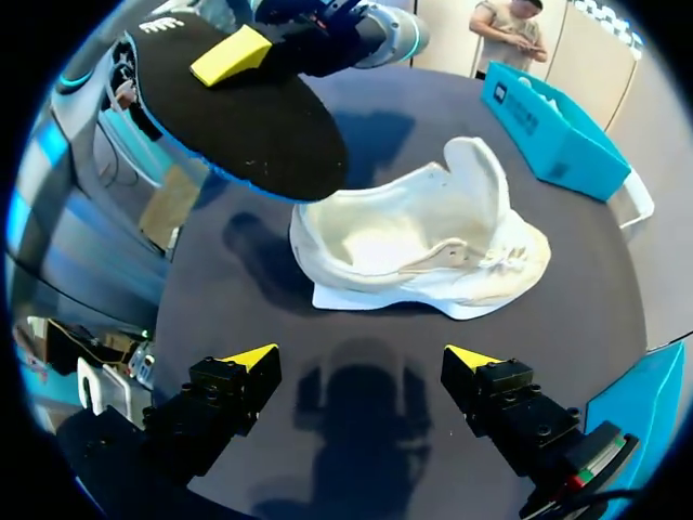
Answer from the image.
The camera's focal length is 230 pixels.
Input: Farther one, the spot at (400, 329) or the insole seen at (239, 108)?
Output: the spot at (400, 329)
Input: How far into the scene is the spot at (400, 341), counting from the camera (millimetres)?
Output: roughly 224mm
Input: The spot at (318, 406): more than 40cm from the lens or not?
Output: no
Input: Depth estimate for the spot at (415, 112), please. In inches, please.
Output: roughly 16.0in
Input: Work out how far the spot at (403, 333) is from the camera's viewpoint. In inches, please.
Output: roughly 9.0in
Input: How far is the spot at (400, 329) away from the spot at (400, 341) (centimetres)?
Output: roughly 1.3cm
